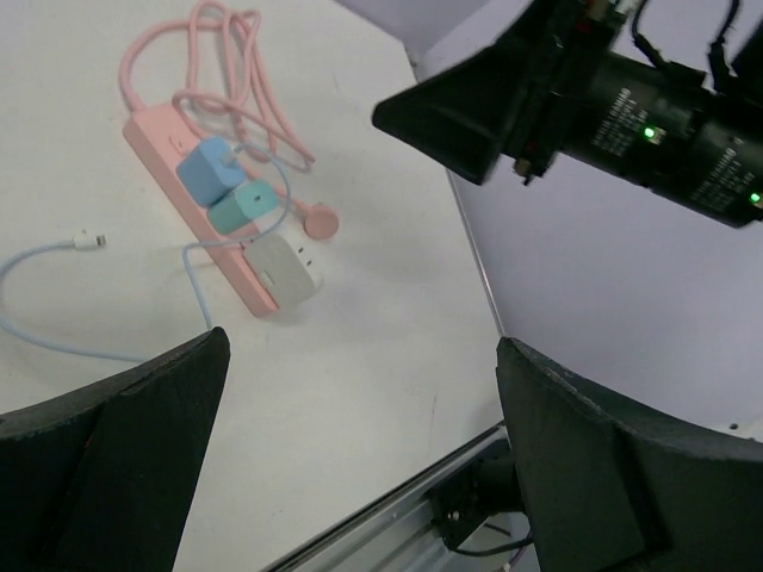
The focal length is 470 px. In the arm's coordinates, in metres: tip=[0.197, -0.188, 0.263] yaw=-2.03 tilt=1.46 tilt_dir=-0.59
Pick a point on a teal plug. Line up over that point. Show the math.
Teal plug: at (250, 201)
Where the gripper would land: (77, 445)
Gap right in the picture ≈ 0.049 m
Gap up in the picture ≈ 0.193 m
Picture right, in the arm's axes = (cos(yaw), sin(yaw)) = (cos(-2.03), sin(-2.03)) = (-0.443, -0.896)
Picture up, in the arm's axes = (-sin(yaw), cos(yaw)) = (0.896, -0.443)
Move = gap right × picture right + gap up × picture up = 0.049 × (-0.443, -0.896) + 0.193 × (0.896, -0.443) = (0.151, -0.129) m
New position = tip + move = (0.197, -0.188) + (0.151, -0.129) = (0.348, -0.317) m
Distance to move = √(0.151² + (-0.129)²) = 0.199 m
Lined up before moving (within 0.02 m)? 0.199 ≥ 0.02, so no
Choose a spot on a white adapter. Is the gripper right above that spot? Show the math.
White adapter: at (279, 256)
Where the gripper would land: (77, 445)
Gap right in the picture ≈ 0.085 m
Gap up in the picture ≈ 0.158 m
Picture right, in the arm's axes = (cos(yaw), sin(yaw)) = (cos(-2.03), sin(-2.03)) = (-0.443, -0.896)
Picture up, in the arm's axes = (-sin(yaw), cos(yaw)) = (0.896, -0.443)
Move = gap right × picture right + gap up × picture up = 0.085 × (-0.443, -0.896) + 0.158 × (0.896, -0.443) = (0.104, -0.146) m
New position = tip + move = (0.197, -0.188) + (0.104, -0.146) = (0.301, -0.334) m
Distance to move = √(0.104² + (-0.146)²) = 0.179 m
Lined up (within 0.02 m)? 0.179 ≥ 0.02, so no
